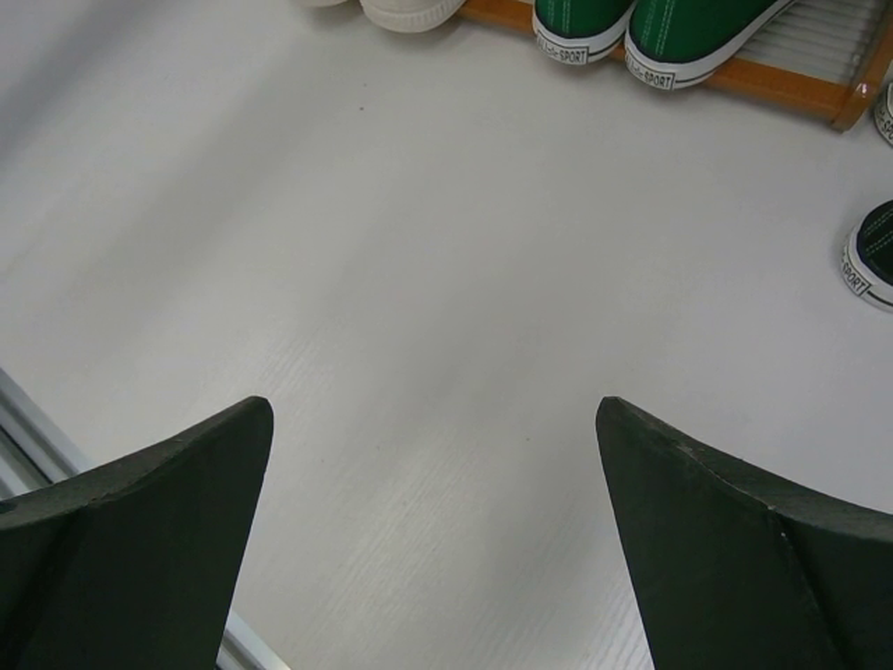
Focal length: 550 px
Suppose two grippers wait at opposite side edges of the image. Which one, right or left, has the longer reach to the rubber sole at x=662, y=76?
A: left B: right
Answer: A
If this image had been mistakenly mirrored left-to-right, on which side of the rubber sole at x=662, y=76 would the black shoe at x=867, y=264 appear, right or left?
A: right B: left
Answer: B
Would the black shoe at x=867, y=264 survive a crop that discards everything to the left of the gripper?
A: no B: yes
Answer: B
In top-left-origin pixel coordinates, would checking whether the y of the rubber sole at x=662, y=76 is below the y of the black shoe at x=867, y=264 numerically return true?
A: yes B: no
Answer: A
